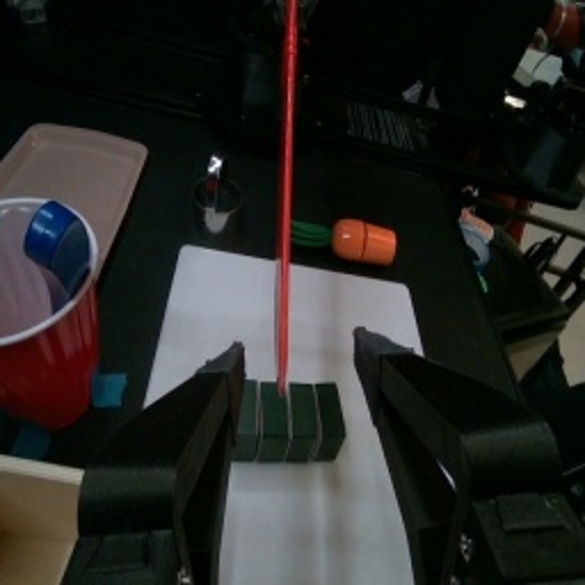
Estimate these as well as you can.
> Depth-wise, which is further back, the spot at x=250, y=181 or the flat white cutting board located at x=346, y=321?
spot at x=250, y=181
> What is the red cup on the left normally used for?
It is normally used for holding drinks.
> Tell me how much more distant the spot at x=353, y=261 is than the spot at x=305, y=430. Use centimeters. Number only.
20
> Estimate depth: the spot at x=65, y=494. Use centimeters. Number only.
18
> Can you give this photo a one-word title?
Robotics
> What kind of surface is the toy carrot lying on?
A black tabletop
